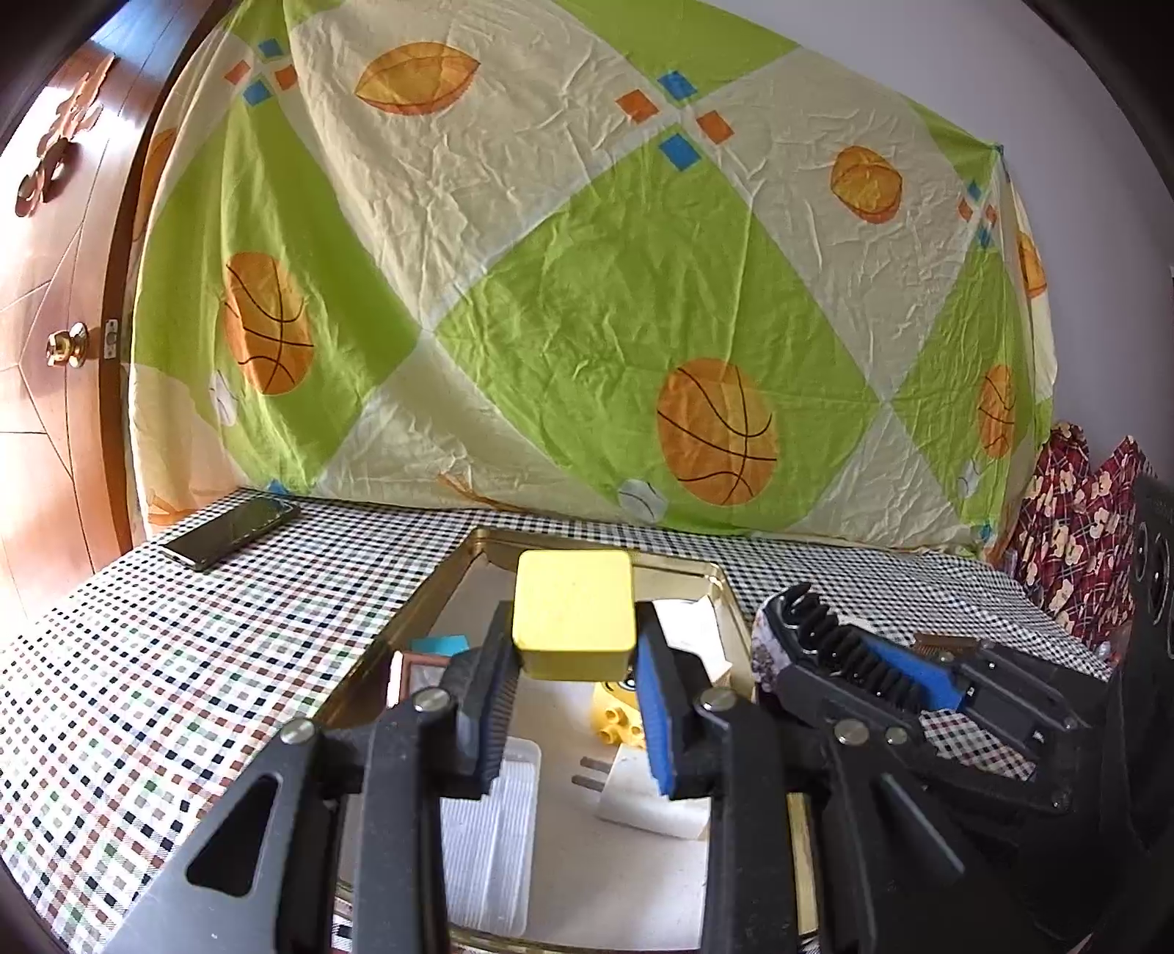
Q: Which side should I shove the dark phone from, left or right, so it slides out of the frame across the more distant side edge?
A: left
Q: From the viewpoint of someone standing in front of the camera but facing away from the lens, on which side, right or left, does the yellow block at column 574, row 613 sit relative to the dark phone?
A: right
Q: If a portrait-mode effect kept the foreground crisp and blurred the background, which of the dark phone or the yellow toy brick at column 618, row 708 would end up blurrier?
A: the dark phone
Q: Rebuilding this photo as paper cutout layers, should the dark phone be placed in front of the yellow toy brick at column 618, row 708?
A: no
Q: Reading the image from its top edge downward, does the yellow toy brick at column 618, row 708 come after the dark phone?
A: yes
